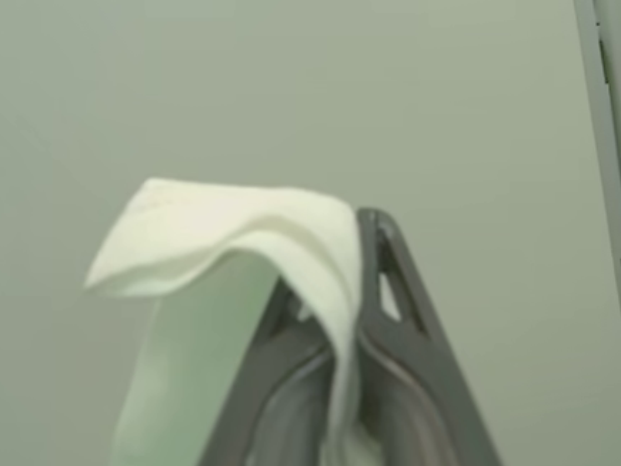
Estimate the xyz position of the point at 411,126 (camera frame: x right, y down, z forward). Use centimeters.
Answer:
(9.3, -9.7, 62.6)

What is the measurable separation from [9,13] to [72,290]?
20.2 cm

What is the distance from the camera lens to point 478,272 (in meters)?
0.673

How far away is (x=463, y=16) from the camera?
2.085ft

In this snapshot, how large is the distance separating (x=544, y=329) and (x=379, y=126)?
280 millimetres

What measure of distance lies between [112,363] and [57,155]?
0.532 feet

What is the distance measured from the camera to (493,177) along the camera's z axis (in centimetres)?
66.9

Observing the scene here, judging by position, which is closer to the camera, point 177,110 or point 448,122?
point 177,110

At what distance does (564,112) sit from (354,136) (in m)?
0.244

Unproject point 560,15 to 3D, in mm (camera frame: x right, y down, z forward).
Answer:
(253, -220, 685)

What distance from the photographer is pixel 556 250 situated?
71.0 centimetres

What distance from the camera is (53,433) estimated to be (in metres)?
0.528

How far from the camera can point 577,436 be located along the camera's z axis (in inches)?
29.10

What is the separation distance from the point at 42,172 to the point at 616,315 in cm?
59.3

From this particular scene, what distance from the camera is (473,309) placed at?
0.673 m

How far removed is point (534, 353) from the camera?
0.709m

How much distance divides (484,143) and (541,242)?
123 millimetres

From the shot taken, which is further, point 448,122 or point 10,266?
point 448,122

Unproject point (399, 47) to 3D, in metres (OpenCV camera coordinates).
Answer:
(0.080, -0.165, 0.611)

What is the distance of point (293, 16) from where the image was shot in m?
0.567
